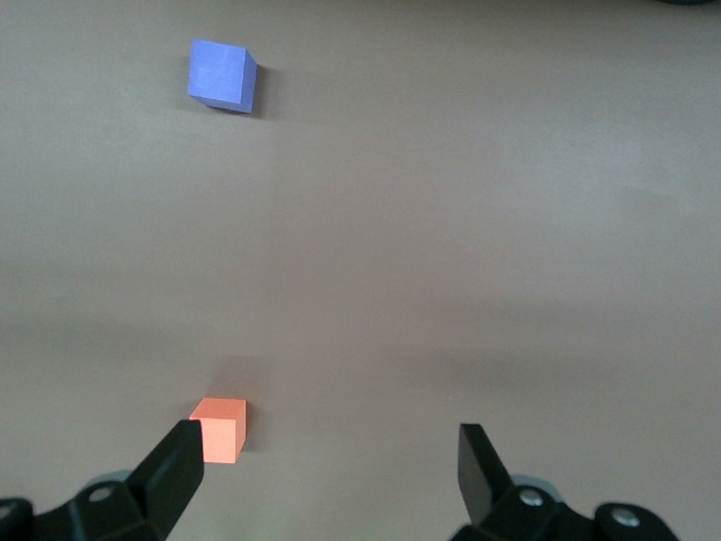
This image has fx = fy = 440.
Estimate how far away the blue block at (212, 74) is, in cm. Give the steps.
Physical span ≈ 7.5 cm
Edge pixels: (189, 71), (255, 80)
Span in pixels = √((255 − 189)² + (80 − 71)²) = 67 px
Distance = focal length × physical span / span in pixels = 440 × 7.5 / 67 = 49.3 cm
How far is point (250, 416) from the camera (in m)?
0.629
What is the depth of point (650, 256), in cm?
61.4
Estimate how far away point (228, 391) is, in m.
0.620
